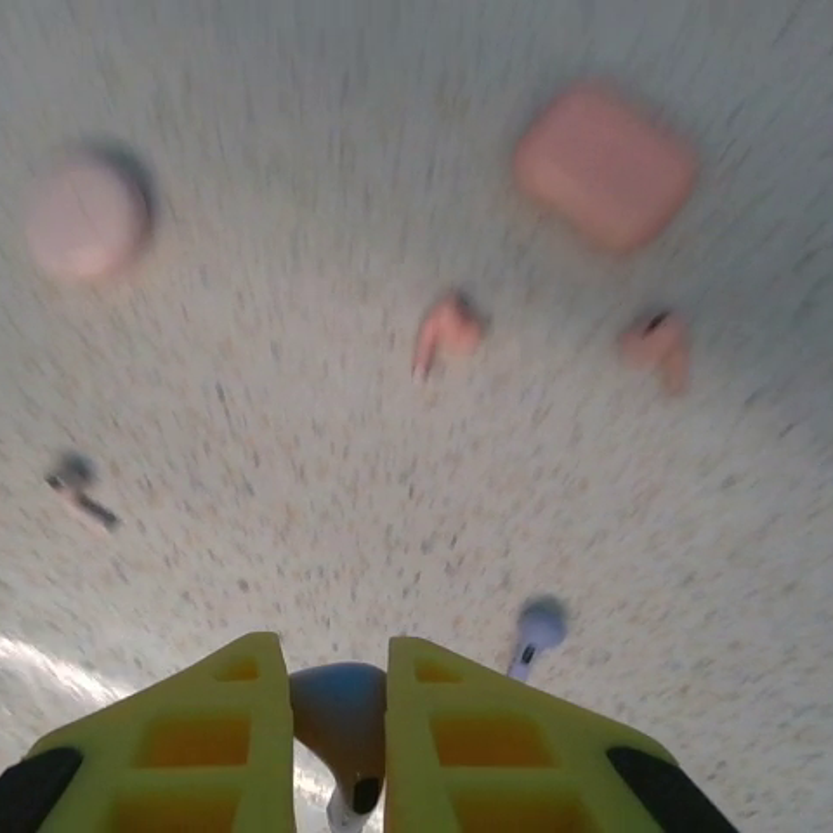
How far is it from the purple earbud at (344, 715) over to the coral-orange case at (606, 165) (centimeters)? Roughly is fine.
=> Approximately 21 centimeters.
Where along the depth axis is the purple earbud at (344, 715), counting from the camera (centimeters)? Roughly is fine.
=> Roughly 8 centimeters from the viewpoint.
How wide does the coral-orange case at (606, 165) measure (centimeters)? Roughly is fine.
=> 6 centimeters, roughly.
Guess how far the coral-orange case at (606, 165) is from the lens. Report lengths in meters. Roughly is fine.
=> Roughly 0.23 meters.
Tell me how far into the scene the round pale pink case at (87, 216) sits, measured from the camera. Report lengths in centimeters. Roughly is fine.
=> It's roughly 25 centimeters from the lens.
